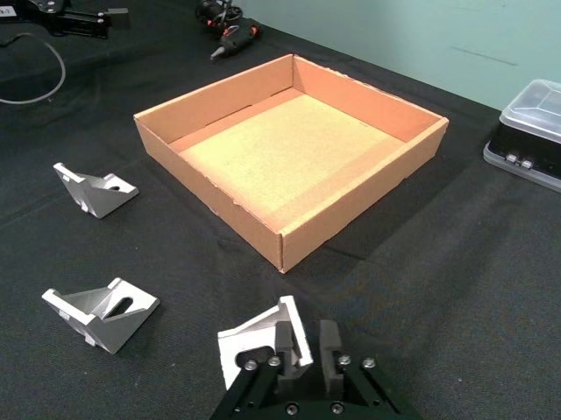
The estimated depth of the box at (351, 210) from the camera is 0.258 m.
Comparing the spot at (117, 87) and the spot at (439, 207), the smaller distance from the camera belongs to the spot at (439, 207).
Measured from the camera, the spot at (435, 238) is 0.261 m away.
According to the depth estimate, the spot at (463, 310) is 0.219 m from the camera.
